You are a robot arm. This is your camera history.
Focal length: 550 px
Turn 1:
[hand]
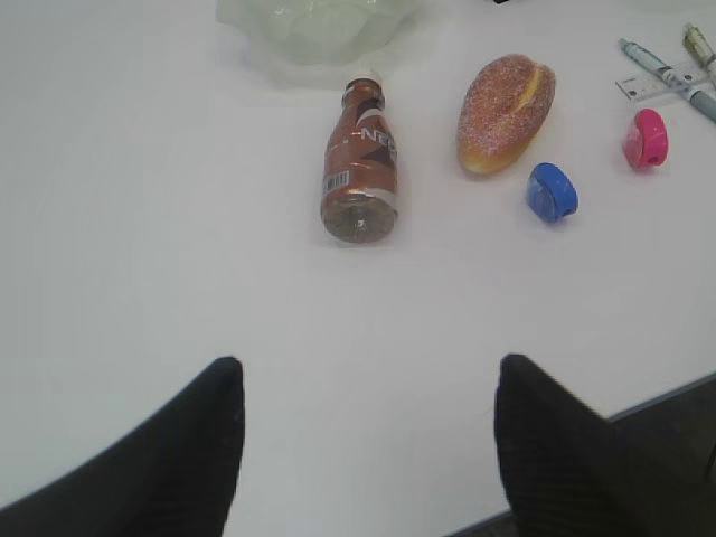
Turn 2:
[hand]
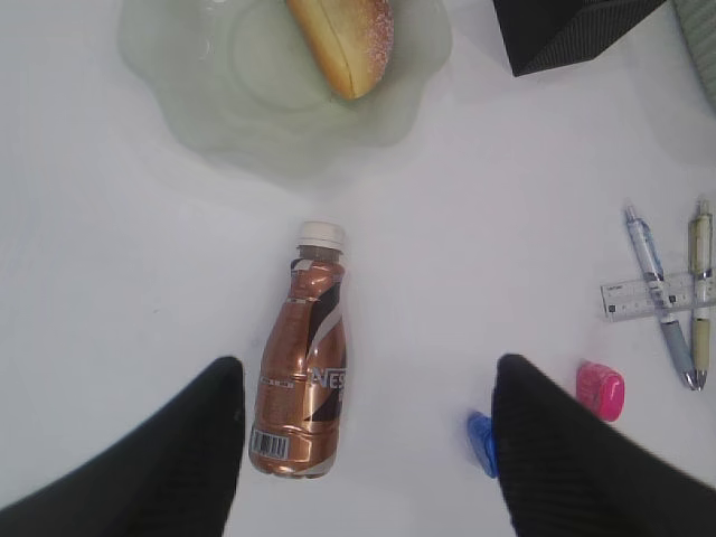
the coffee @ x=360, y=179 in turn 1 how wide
54 millimeters.
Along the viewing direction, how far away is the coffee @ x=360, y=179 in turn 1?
390 millimeters.
